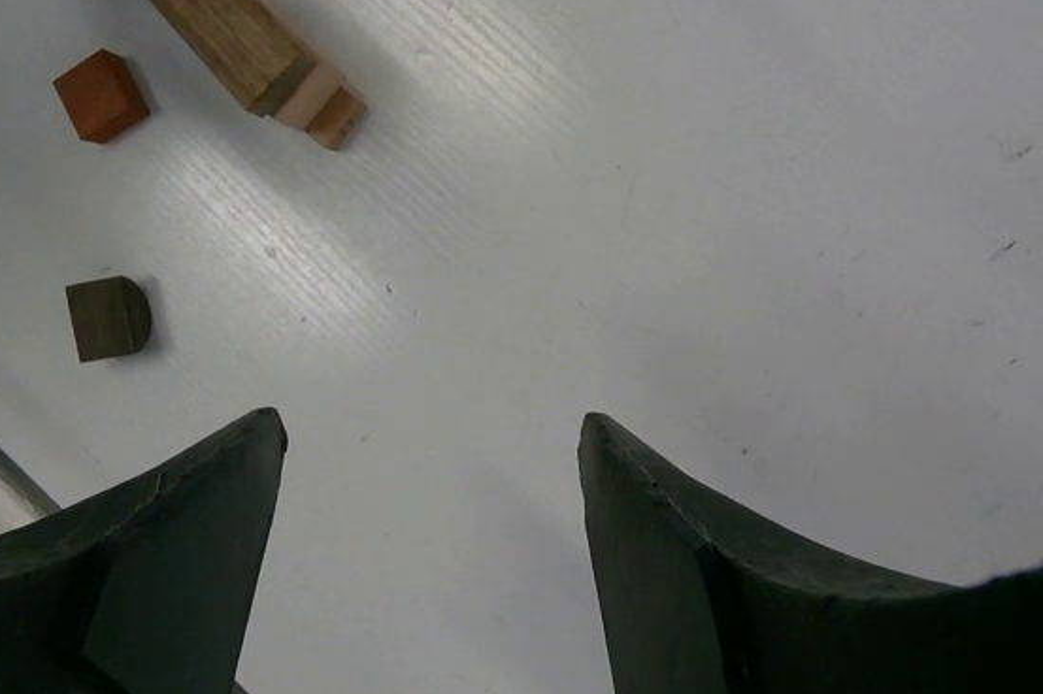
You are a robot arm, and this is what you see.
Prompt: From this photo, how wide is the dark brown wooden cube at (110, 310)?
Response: I'd estimate 3.4 cm.

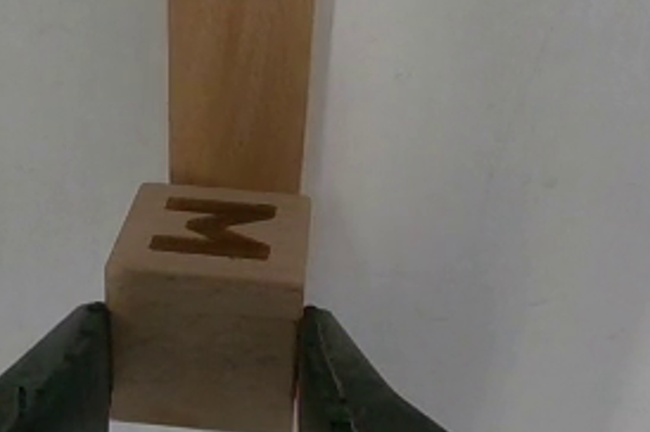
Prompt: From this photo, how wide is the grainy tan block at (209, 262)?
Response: I'd estimate 2.9 cm.

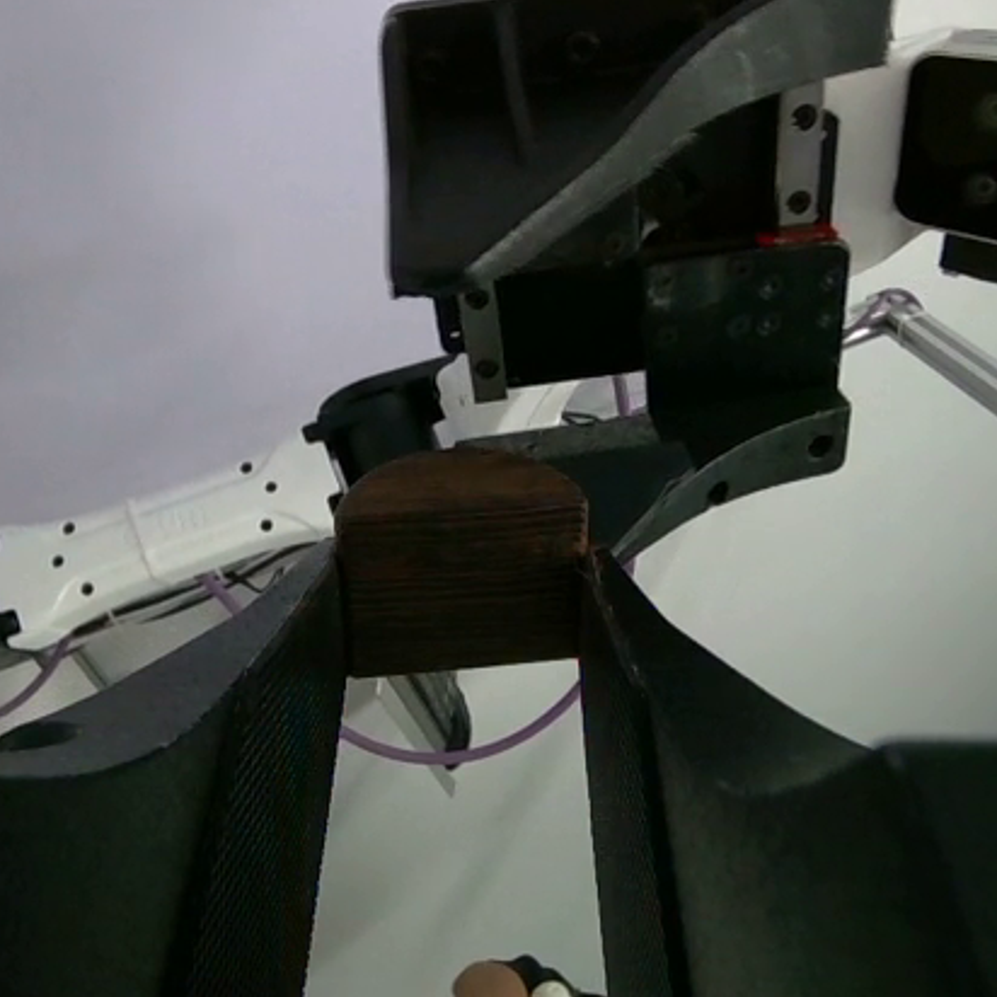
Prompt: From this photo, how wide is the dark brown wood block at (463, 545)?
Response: I'd estimate 3.5 cm.

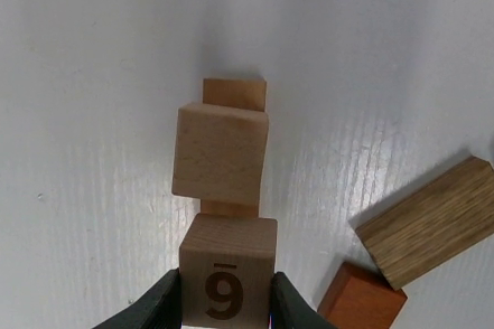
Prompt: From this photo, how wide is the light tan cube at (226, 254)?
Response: I'd estimate 2.9 cm.

